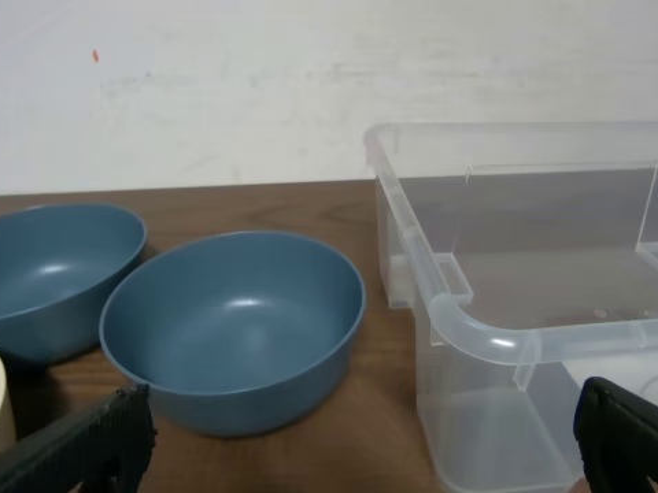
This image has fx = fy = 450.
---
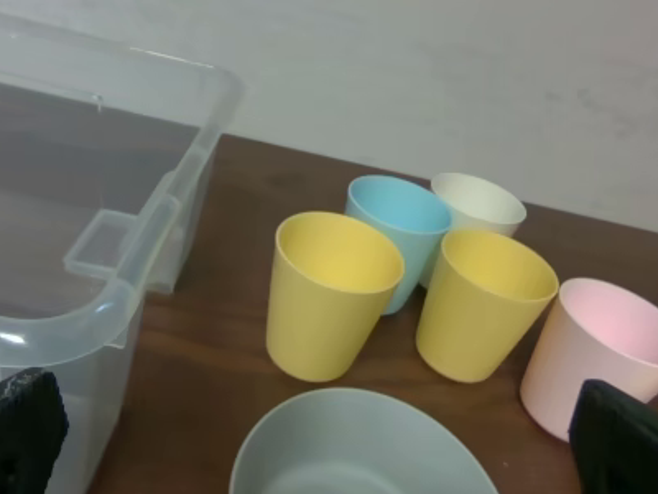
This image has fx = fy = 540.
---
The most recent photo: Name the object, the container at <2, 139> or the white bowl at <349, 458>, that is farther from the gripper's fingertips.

the container

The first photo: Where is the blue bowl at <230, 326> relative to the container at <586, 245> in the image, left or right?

left

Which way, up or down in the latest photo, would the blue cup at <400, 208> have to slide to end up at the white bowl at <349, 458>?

down

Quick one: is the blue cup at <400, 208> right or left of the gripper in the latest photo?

right

